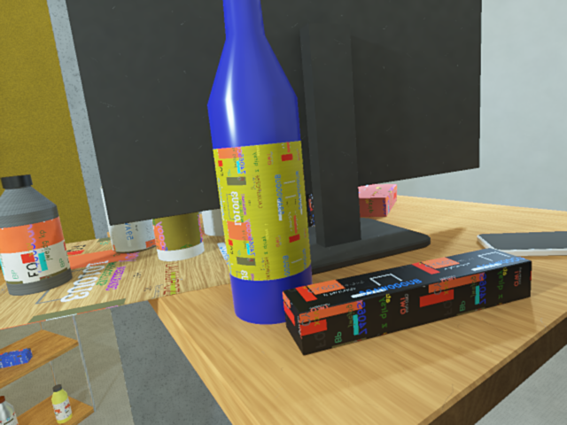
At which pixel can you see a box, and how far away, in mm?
[376, 199], 639 mm

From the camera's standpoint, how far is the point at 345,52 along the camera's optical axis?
432 mm

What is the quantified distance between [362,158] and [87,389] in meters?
1.734

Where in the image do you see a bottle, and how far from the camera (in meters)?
[30,239], 0.418 meters

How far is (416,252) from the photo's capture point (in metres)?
0.443

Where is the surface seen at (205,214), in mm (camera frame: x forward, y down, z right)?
(627, 4, -137)

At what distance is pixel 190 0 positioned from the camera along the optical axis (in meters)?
0.386

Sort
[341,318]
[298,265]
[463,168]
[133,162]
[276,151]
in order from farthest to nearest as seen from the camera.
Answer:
[463,168] → [133,162] → [298,265] → [276,151] → [341,318]

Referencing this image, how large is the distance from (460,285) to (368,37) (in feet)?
1.131

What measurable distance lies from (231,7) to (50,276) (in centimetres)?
37.5

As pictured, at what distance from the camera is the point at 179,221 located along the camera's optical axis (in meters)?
0.495

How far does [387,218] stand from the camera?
24.85 inches

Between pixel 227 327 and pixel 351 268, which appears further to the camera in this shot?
pixel 351 268

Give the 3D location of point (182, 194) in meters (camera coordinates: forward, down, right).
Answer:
(0.414, -0.021, -0.116)

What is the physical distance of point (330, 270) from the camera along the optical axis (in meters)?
0.409

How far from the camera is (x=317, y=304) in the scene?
259mm

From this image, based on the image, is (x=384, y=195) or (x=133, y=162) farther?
(x=384, y=195)

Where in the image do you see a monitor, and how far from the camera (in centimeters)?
(395,100), 50.0 centimeters

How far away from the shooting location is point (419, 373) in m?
0.226

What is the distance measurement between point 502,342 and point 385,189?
19.53 inches
